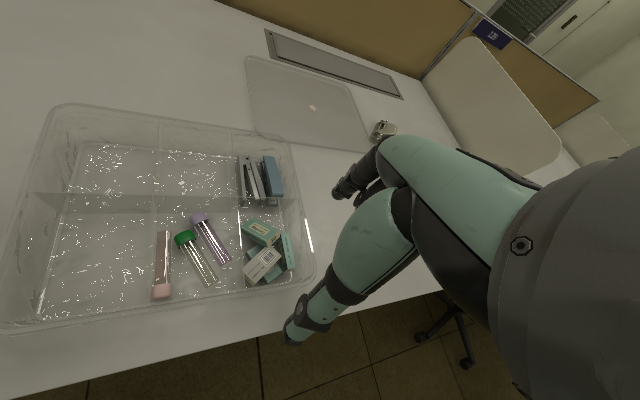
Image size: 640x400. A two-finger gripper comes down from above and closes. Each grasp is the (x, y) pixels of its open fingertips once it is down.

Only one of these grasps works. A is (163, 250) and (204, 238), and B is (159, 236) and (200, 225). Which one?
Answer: A

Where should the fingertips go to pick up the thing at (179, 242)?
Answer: [[177, 230], [190, 253]]

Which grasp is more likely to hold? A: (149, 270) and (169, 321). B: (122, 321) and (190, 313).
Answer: A

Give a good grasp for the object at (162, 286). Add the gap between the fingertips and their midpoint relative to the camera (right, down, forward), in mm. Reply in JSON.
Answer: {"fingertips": [[141, 298], [182, 290]], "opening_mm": 41, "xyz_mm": [-186, 111, 287]}

